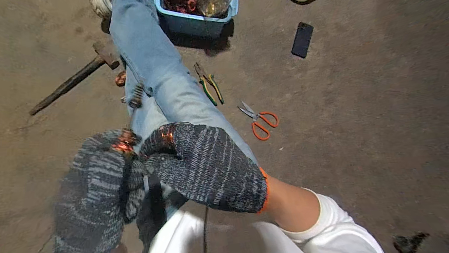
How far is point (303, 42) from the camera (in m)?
0.830
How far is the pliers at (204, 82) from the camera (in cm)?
79.5
